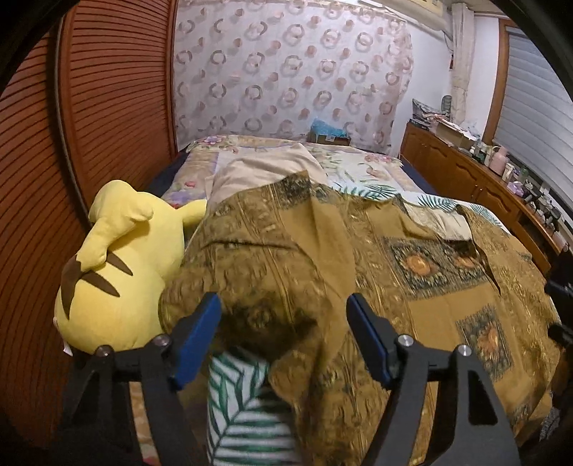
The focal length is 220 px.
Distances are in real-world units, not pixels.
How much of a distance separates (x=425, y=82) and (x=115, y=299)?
110.94 inches

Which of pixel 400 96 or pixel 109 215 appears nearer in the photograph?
pixel 109 215

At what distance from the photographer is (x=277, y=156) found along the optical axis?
12.27 inches

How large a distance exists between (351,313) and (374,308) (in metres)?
0.095

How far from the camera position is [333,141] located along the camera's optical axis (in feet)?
5.851

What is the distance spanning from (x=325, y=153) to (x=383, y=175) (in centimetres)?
37.3

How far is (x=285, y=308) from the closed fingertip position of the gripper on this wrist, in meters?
0.010

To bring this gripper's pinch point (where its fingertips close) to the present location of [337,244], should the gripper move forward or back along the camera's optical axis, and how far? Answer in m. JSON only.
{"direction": "forward", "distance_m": 0.073}

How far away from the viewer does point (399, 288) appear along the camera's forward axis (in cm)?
20.2

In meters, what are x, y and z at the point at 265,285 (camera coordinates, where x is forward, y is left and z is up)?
(0.139, 0.012, -0.030)

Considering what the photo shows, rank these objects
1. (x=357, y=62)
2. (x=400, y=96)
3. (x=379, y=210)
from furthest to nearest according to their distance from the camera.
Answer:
(x=400, y=96)
(x=357, y=62)
(x=379, y=210)

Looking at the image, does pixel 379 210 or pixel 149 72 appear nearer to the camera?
pixel 379 210

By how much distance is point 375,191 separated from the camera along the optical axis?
0.361 meters

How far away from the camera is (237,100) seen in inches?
65.85

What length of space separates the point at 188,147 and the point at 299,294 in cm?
128.6

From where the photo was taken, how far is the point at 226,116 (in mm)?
1759

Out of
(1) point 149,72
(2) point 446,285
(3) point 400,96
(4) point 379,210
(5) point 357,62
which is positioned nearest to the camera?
(2) point 446,285

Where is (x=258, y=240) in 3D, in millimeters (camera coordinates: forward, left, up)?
(175, 21, -2)

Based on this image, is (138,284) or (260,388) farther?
(138,284)

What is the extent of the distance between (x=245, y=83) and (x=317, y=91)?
0.658m

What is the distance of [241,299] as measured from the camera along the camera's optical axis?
134 millimetres

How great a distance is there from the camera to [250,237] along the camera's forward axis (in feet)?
0.589

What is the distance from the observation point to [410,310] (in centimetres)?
18.6

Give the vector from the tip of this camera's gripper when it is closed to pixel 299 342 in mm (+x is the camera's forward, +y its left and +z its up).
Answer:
(-1, -10, -32)

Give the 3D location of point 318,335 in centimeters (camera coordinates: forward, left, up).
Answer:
(13.1, -2.2, -6.2)

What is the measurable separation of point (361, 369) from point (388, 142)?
2416 mm

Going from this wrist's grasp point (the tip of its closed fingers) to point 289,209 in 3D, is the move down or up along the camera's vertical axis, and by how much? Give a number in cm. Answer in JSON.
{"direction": "up", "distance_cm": 6.4}
